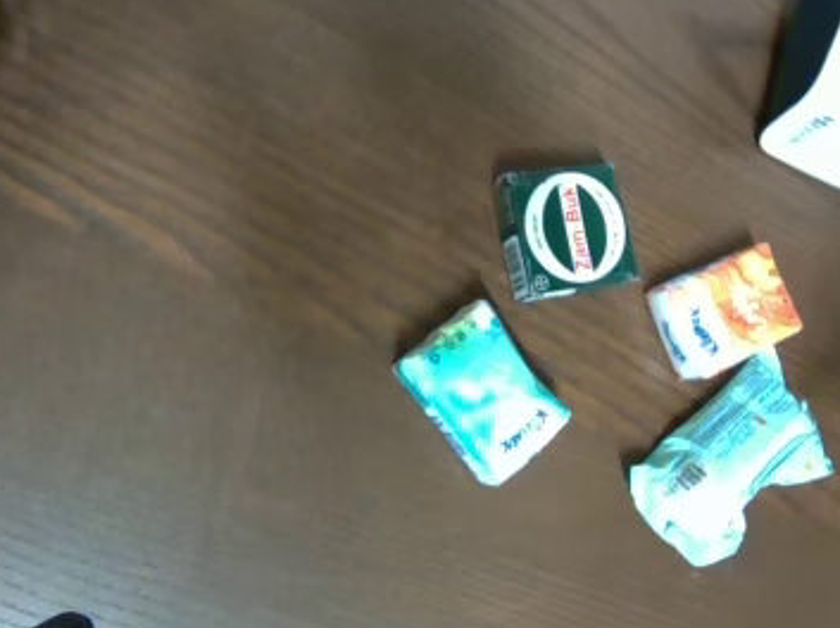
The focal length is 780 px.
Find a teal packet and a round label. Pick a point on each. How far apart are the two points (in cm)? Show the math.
Teal packet: at (474, 386), depth ≈ 36.0 cm
Round label: at (574, 217), depth ≈ 39.2 cm
Offset in the image plane ≈ 10.0 cm
Depth offset = 39.2 - 36.0 = 3.2 cm
Straight-line distance = √(offset in the image plane² + depth offset²) = √(10.0² + 3.2²) = 10.5 cm
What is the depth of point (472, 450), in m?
0.36
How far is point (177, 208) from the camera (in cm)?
35.5
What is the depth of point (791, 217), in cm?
47.2
